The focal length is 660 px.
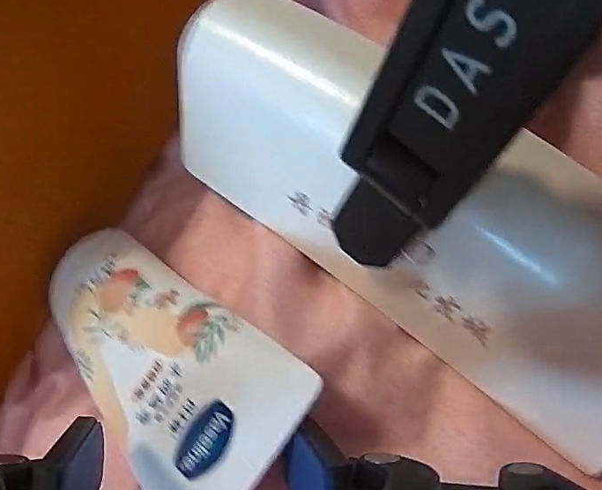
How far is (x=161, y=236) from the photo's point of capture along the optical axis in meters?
0.214

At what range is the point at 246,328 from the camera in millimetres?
158

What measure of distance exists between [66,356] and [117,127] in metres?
0.078

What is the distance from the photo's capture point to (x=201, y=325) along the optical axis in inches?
6.31

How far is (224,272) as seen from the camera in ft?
0.643

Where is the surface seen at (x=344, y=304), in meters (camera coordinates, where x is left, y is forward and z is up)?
(-0.011, 0.173, -0.015)

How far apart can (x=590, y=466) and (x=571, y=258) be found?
5.1 centimetres

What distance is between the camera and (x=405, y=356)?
0.530 ft

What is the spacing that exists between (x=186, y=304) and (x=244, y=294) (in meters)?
0.025

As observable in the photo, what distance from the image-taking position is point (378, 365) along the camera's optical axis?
16.3cm

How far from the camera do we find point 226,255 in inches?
7.82

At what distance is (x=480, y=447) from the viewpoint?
0.486 ft

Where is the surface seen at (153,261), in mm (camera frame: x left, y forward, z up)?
(42, 187, -5)

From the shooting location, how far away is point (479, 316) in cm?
14.0

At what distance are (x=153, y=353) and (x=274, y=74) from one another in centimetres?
7.4

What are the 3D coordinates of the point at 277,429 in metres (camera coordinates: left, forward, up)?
(0.005, 0.139, -0.040)
